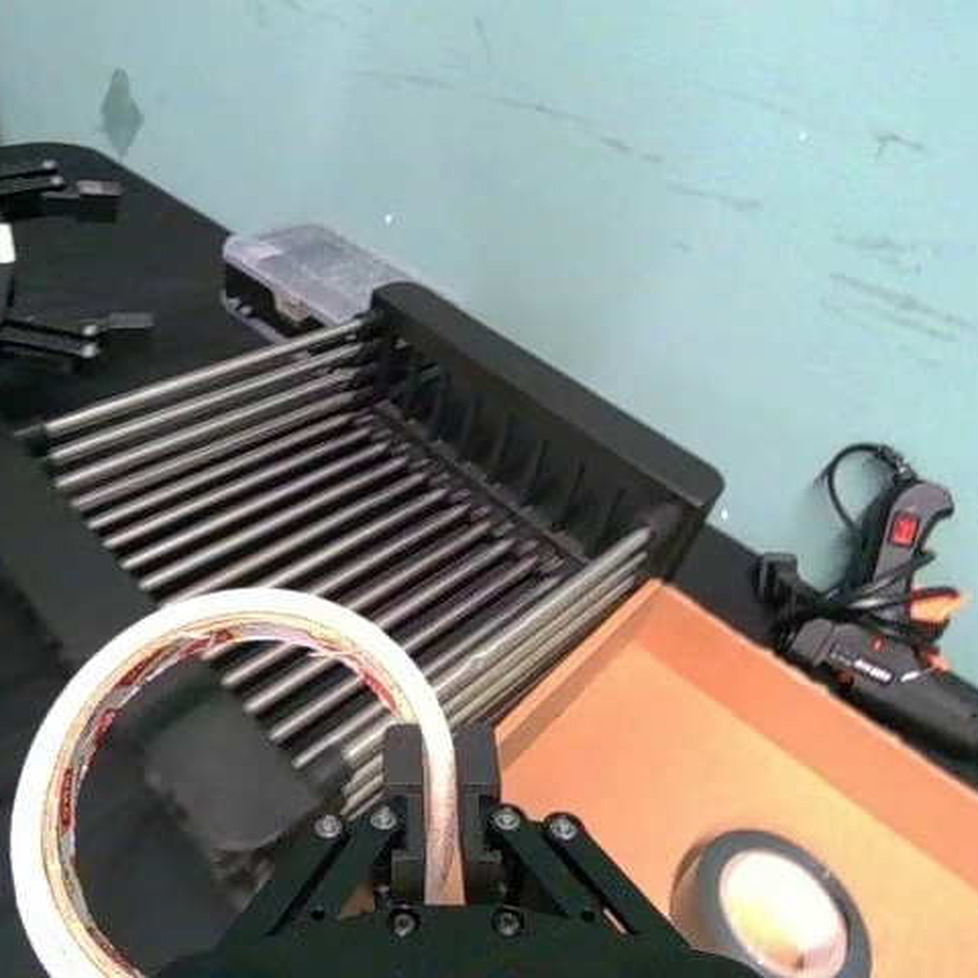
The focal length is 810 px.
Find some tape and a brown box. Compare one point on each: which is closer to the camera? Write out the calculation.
Tape: at (756, 901), depth ≈ 27.9 cm
Brown box: at (675, 734), depth ≈ 35.5 cm
Comparison: 27.9 < 35.5
Answer: tape
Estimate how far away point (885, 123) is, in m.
0.337
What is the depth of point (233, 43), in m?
0.607
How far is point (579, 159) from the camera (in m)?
0.443
